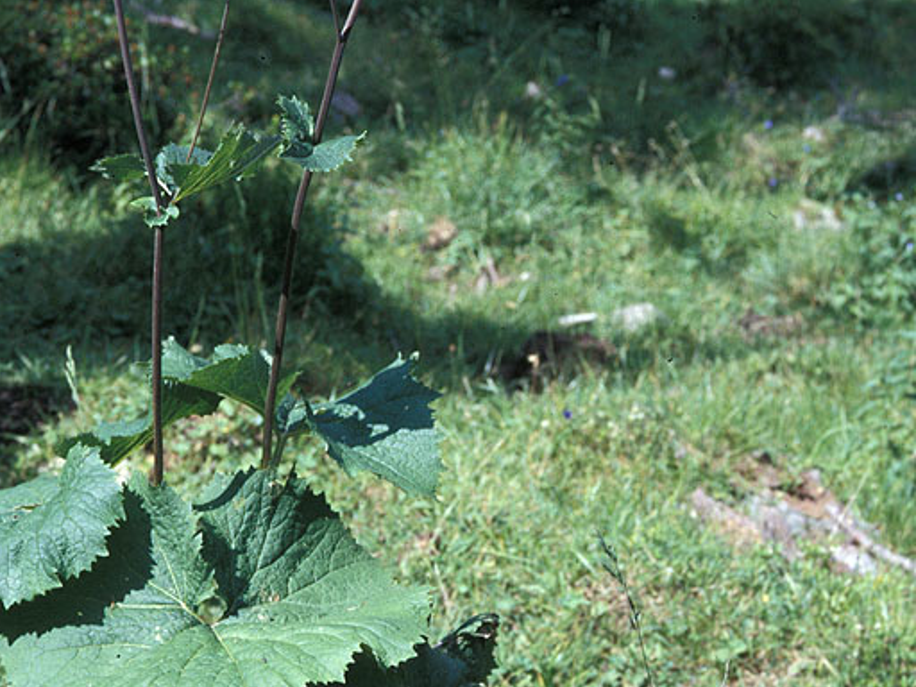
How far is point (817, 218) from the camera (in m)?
5.98
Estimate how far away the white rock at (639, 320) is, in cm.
482.8
